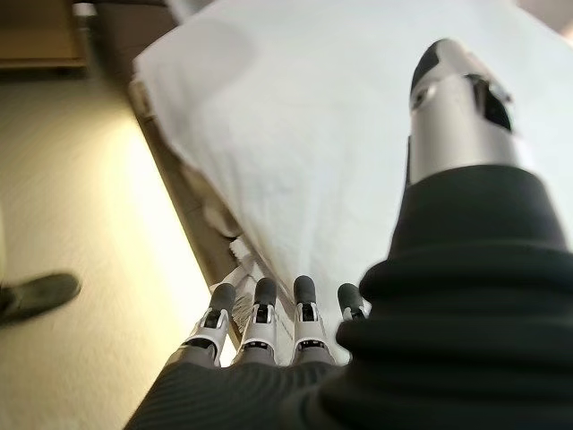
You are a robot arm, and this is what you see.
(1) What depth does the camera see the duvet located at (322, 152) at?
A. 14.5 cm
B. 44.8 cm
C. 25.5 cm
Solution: C
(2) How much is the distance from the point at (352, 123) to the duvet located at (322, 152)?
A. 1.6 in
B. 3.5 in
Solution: A
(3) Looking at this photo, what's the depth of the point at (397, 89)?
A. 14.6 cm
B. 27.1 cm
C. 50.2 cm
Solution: B
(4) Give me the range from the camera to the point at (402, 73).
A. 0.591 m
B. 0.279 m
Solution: B
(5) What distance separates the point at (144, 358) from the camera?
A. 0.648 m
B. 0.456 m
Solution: B
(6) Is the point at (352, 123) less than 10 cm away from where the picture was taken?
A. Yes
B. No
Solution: B
